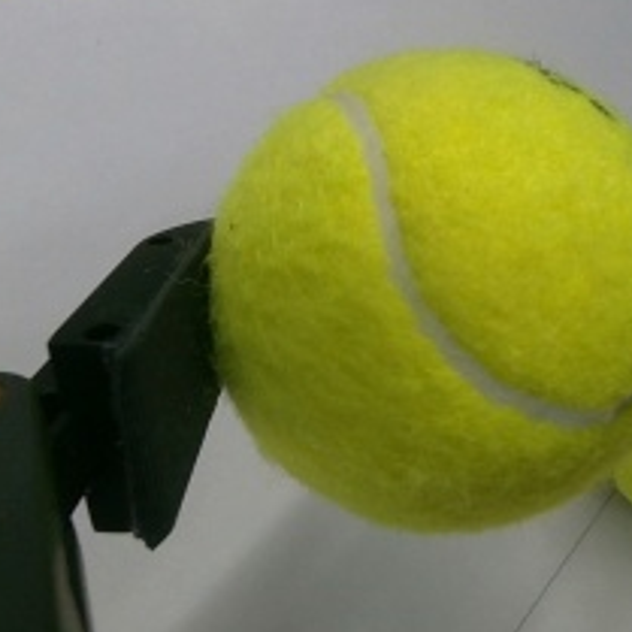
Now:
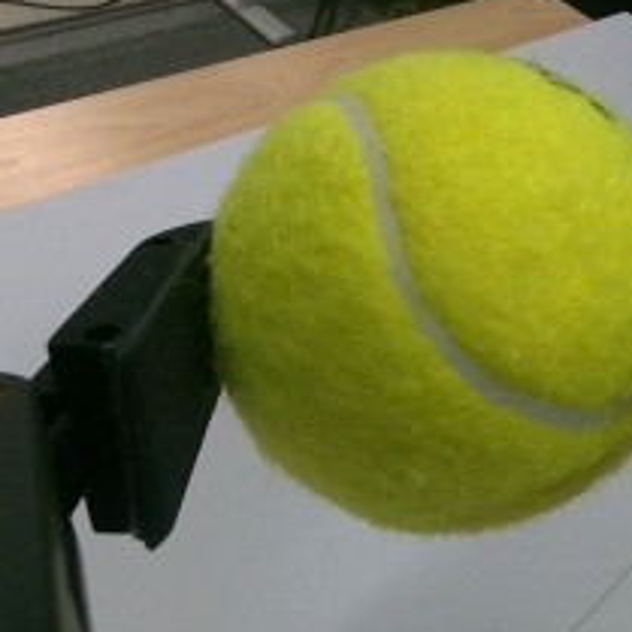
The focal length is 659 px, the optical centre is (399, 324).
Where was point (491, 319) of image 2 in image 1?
moved
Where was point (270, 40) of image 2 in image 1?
out of view
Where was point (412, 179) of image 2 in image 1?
moved
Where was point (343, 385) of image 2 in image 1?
moved
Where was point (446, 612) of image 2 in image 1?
out of view
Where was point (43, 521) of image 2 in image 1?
on the gripper
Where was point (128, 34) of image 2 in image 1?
out of view
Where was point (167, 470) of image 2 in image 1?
on the gripper
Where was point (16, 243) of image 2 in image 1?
out of view
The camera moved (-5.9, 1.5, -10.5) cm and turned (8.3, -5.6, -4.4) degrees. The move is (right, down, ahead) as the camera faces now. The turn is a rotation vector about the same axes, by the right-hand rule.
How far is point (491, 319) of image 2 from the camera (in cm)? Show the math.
In image 1: it moved, so can't triangulate
Depth by eye ≈ 7.2 cm
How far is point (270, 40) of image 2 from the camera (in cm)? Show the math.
In image 1: out of view, so can't triangulate
Depth by eye ≈ 179.4 cm
